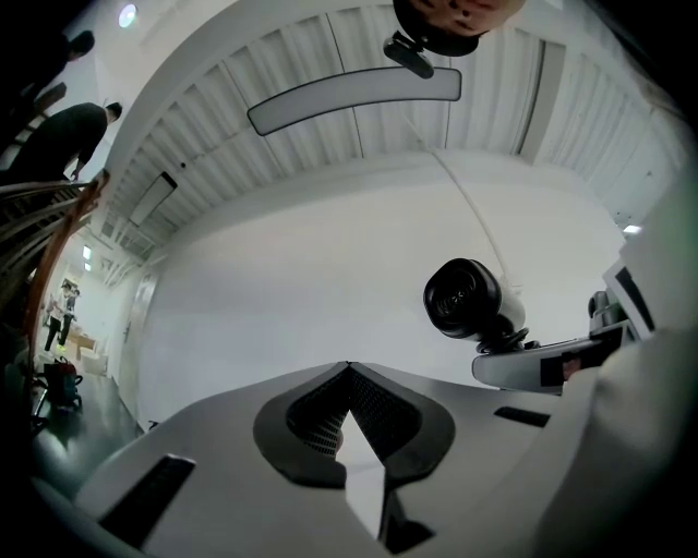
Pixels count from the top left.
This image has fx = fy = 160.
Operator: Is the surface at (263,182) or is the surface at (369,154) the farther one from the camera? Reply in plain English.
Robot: The surface at (263,182), it's more distant.
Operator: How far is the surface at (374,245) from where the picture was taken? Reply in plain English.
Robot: It's 75.6 centimetres away.
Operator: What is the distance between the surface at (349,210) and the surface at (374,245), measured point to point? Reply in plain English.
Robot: Best guess: 29.8 centimetres.
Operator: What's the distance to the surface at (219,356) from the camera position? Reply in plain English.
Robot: Its depth is about 70.1 centimetres.
